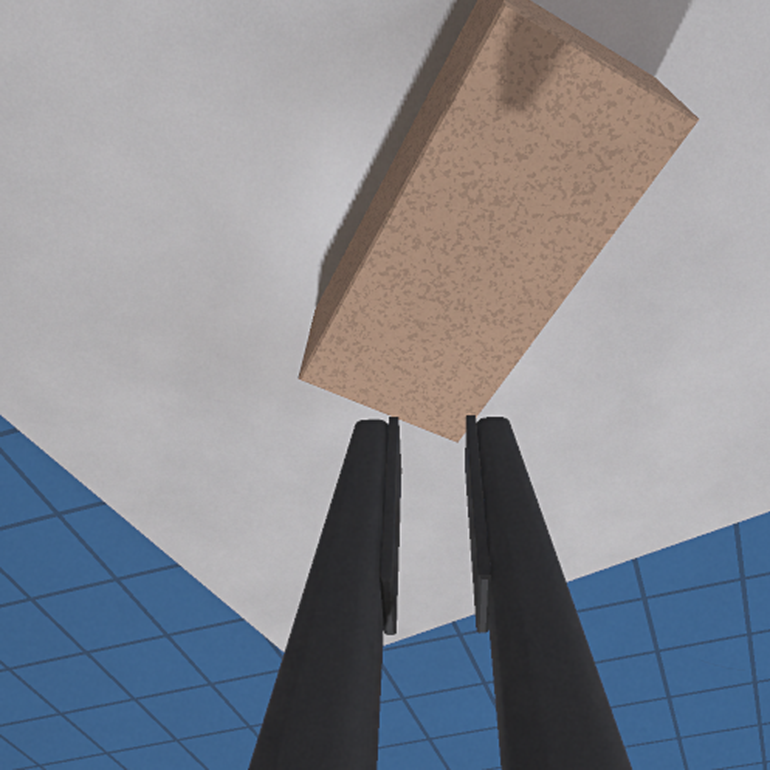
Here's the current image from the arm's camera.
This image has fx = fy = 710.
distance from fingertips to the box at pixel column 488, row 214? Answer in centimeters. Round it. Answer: Roughly 8cm
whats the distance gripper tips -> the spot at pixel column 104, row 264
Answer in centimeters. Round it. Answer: Roughly 16cm
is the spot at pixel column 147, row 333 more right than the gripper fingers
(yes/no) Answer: No
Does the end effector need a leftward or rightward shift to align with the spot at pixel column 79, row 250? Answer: Left
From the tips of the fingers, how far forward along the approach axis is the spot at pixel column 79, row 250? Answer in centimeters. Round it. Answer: Roughly 12cm
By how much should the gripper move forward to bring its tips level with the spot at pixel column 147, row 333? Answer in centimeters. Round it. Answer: Roughly 12cm
